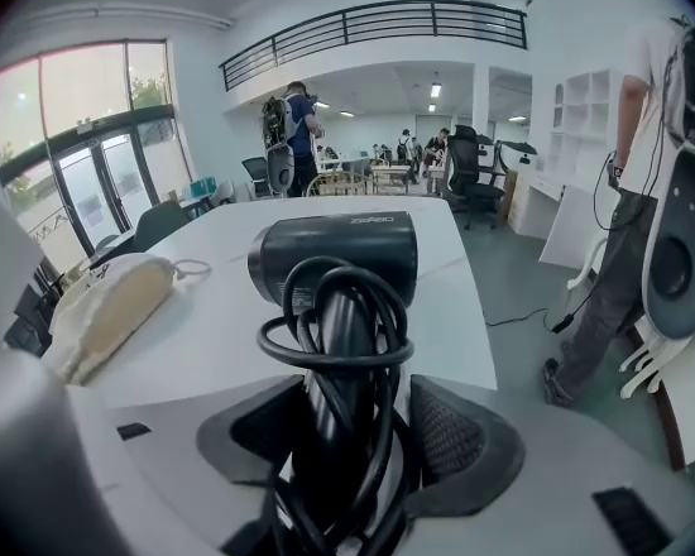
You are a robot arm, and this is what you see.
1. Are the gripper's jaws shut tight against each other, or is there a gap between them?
Open, with a gap between them
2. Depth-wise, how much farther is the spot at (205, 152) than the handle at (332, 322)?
about 129 inches
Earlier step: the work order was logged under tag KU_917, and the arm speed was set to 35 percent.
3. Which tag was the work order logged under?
KU_917
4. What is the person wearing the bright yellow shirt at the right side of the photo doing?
The shirt is white, not yellow; they're standing.
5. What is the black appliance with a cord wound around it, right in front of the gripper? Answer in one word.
Hairdryer
